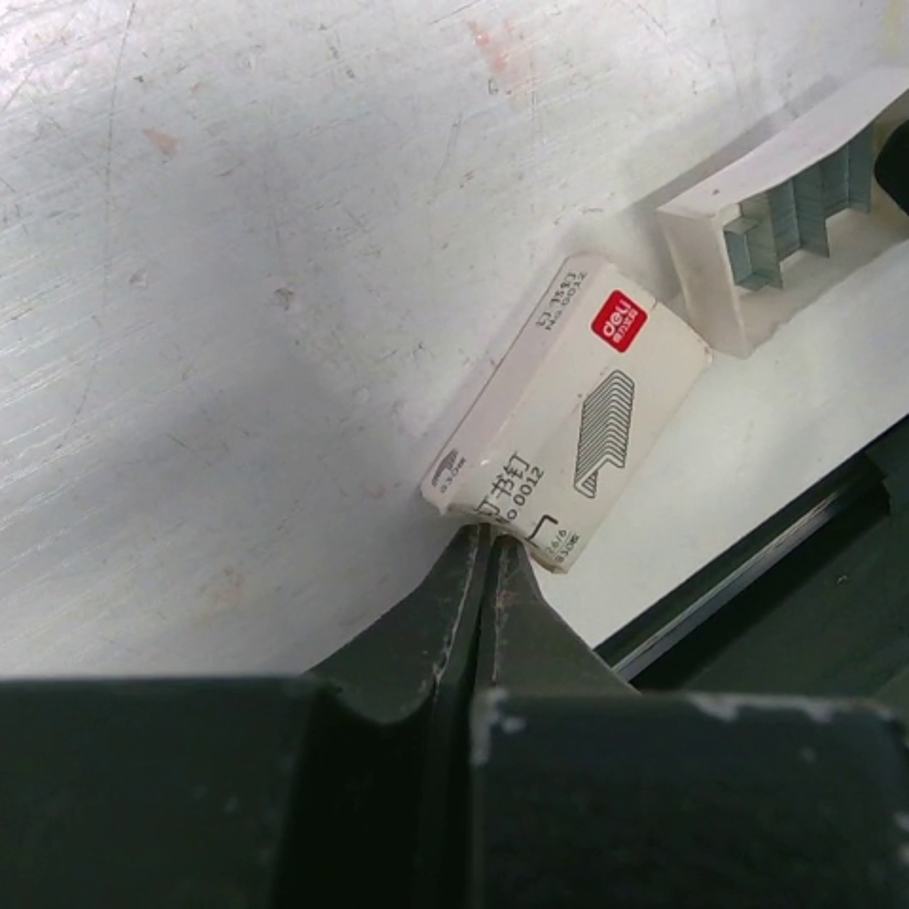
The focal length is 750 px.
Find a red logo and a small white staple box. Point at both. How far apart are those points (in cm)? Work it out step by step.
Red logo: at (622, 320), depth ≈ 13.1 cm
Small white staple box: at (601, 368), depth ≈ 13.2 cm
Offset across the image ≈ 0.9 cm
Depth offset = 13.2 − 13.1 = 0.1 cm
Total distance = √(offset across the image² + depth offset²) = √(0.9² + 0.1²) = 0.9 cm
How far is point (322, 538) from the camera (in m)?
0.136
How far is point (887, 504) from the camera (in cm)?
22.2
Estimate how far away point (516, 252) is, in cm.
13.4
